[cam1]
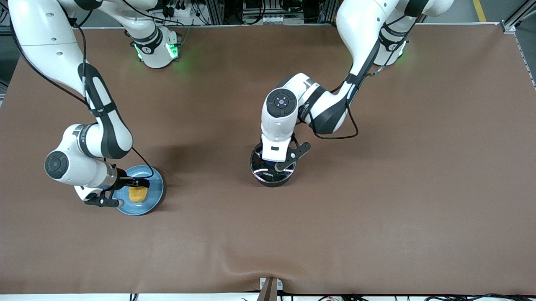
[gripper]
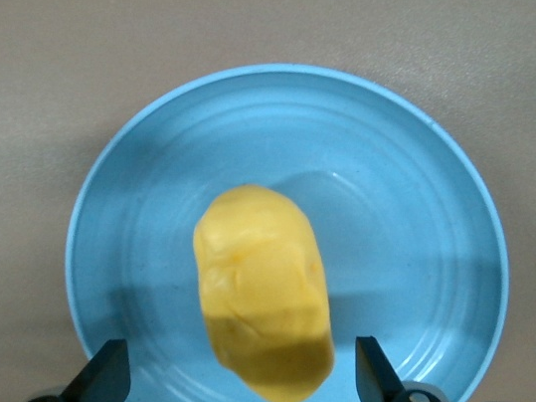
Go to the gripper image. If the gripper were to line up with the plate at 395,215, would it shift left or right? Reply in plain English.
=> Looks like right.
